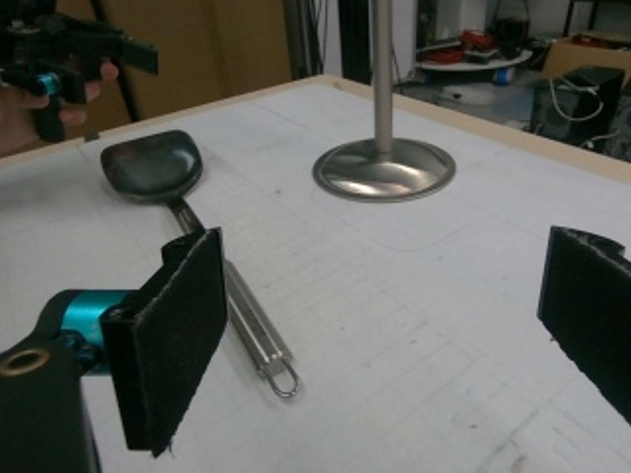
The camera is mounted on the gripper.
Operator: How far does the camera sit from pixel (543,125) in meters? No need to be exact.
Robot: 1.6m
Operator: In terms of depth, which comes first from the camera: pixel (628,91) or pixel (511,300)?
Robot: pixel (511,300)
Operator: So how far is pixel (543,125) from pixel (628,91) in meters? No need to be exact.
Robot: 0.3m
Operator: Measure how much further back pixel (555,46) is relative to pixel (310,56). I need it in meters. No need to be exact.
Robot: 0.7m
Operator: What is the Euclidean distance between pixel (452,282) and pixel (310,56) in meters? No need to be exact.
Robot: 1.6m
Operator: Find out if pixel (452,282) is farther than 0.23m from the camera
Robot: yep
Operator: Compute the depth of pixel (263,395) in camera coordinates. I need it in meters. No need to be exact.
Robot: 0.2m
